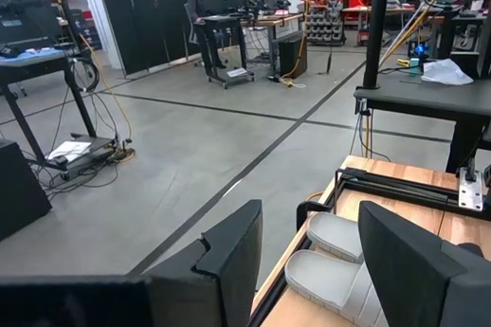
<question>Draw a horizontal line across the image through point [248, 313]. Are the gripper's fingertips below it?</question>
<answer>No.</answer>
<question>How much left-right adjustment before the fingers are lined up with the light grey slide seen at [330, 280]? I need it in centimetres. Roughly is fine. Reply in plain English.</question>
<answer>In the left-right direction, the light grey slide seen at [330, 280] is displaced from the claw by 7 cm to the right.</answer>
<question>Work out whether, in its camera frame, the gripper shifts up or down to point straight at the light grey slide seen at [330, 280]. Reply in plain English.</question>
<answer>In image space, the end effector points at the light grey slide seen at [330, 280] after moving down.</answer>
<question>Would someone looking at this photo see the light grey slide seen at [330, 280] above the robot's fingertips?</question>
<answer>No.</answer>
